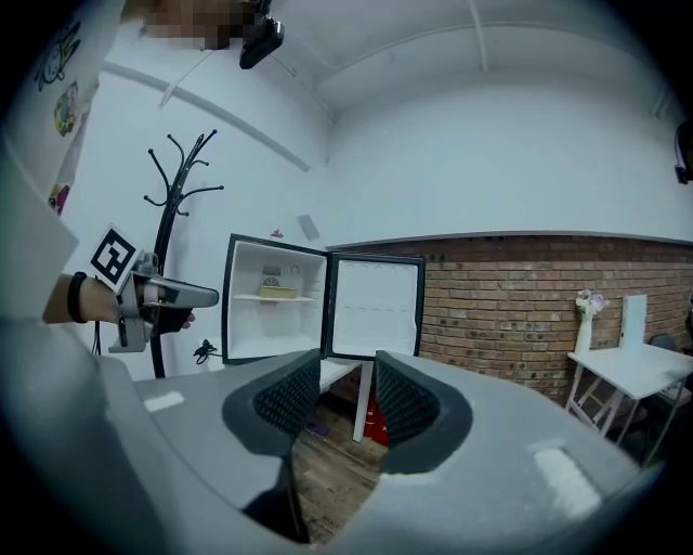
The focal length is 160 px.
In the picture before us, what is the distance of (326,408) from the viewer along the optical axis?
1221 millimetres

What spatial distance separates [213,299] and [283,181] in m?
1.223

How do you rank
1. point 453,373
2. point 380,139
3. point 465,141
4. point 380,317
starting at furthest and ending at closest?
point 380,139, point 465,141, point 380,317, point 453,373

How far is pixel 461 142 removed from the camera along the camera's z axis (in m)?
0.776

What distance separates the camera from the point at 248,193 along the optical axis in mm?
917

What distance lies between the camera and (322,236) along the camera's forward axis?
133.4 cm

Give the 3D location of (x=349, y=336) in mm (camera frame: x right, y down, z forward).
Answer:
(7, 264, 646)

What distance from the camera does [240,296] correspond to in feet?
1.794

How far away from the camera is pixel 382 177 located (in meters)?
1.089

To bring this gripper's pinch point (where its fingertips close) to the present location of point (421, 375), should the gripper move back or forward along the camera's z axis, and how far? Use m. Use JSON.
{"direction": "back", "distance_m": 0.041}

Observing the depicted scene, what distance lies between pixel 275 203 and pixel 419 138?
1170mm

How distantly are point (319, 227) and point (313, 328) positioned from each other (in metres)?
0.889

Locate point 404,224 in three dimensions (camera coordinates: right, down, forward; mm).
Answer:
(361, -302, 983)

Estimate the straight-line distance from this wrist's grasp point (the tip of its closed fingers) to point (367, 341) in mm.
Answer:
587

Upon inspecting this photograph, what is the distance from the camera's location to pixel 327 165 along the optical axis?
143.7 cm

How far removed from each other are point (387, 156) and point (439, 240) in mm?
746

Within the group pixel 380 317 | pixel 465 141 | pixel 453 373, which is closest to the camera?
pixel 453 373

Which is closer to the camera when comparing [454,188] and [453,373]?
[453,373]

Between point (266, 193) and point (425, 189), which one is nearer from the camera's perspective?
point (425, 189)

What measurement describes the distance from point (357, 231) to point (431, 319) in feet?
2.578

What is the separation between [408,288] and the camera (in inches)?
25.76

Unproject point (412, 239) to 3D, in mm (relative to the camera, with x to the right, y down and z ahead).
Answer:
(404, -210, 972)

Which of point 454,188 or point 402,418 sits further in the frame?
point 454,188

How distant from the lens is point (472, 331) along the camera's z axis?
80.3 centimetres

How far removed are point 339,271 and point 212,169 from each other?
981mm

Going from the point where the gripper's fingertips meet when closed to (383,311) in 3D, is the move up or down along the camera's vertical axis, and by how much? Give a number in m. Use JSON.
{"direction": "down", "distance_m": 0.109}

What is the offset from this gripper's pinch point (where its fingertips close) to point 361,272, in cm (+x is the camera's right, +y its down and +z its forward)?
(6.4, -5.3, 57.3)
